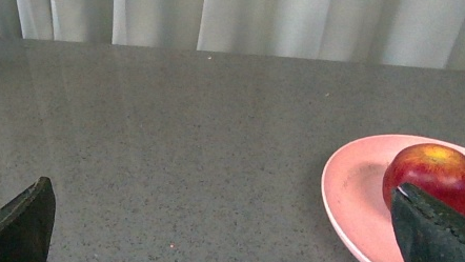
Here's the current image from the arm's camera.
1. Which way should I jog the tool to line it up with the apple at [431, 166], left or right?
right
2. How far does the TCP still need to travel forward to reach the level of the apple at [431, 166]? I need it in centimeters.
approx. 21.5cm
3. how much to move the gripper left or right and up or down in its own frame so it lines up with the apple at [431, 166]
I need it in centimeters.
right by 21.4cm / down by 16.1cm
